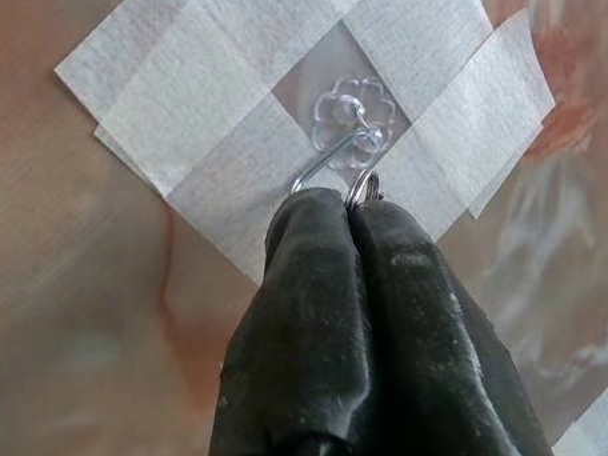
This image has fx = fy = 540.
Say which is nearer to the lens: pixel (506,370) or pixel (166,171).
Answer:
Pixel (506,370)
So how far away from us is pixel (522,166) in this picture? A rough figure will do.
Answer:
17 cm
What's the camera's distance to pixel (603,116)? A rough figure will do.
Answer:
18 cm
distance from camera to pixel (183,287)? A rough figure will do.
Answer:
13 cm
